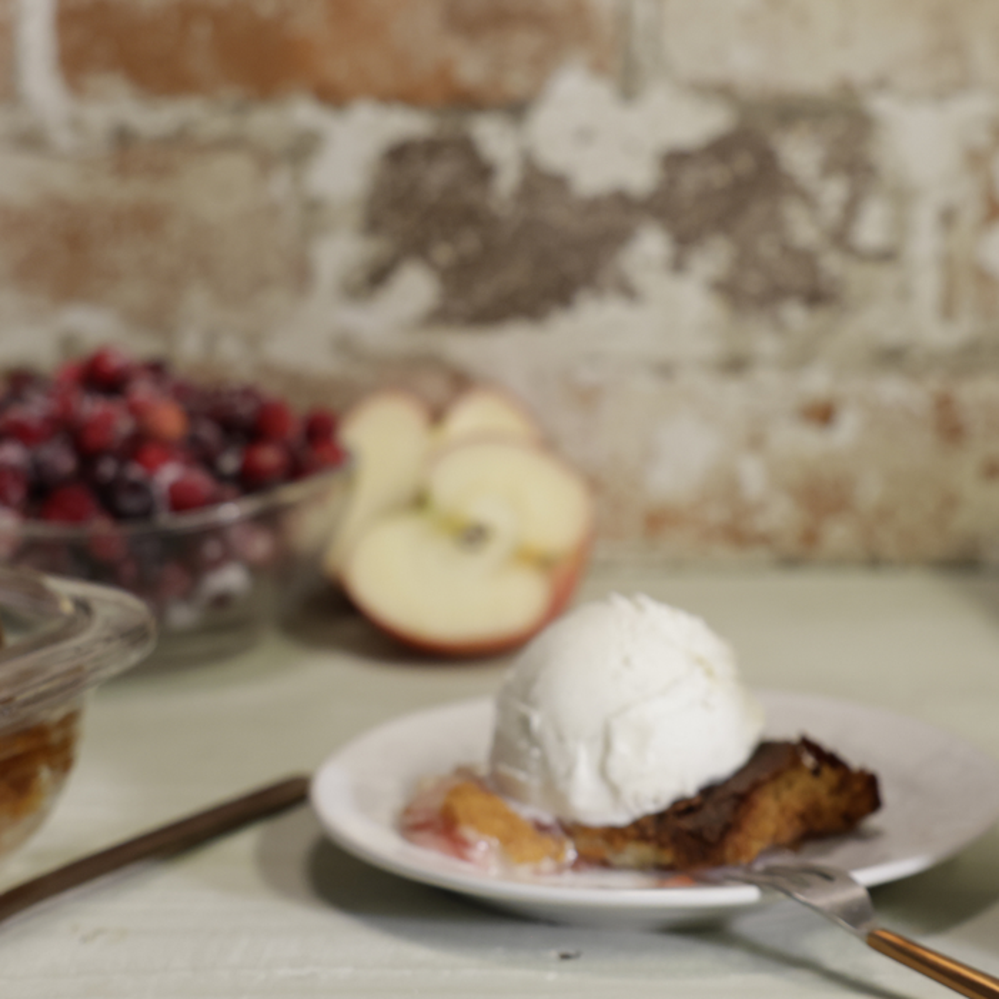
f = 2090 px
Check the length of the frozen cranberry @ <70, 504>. 0.016 m.
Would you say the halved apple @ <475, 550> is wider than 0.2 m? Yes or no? No.
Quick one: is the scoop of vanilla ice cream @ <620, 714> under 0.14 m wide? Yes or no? Yes.
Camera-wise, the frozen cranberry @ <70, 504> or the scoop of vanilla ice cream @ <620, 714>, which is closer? The scoop of vanilla ice cream.
